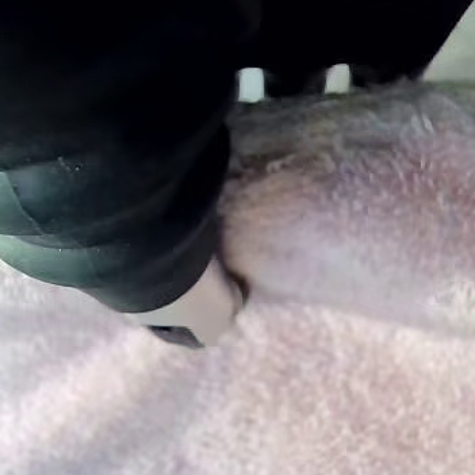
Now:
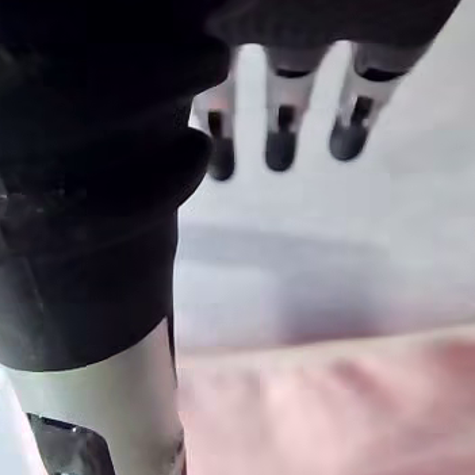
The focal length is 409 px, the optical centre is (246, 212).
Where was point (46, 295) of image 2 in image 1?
on the gripper
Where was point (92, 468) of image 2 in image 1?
on the gripper
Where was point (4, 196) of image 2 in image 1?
on the gripper
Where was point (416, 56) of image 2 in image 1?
on the gripper
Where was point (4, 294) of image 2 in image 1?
on the gripper
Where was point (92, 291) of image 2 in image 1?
on the gripper
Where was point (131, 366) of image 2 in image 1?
on the gripper
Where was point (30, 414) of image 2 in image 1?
on the gripper
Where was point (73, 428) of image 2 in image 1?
on the gripper
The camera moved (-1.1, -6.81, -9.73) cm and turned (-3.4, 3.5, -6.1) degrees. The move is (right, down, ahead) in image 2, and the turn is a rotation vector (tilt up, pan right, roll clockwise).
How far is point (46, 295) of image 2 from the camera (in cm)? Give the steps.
In image 1: it moves with the camera, so can't triangulate
Depth ≈ 6.2 cm
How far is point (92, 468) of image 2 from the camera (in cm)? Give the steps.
In image 1: it moves with the camera, so can't triangulate
Depth ≈ 8.1 cm
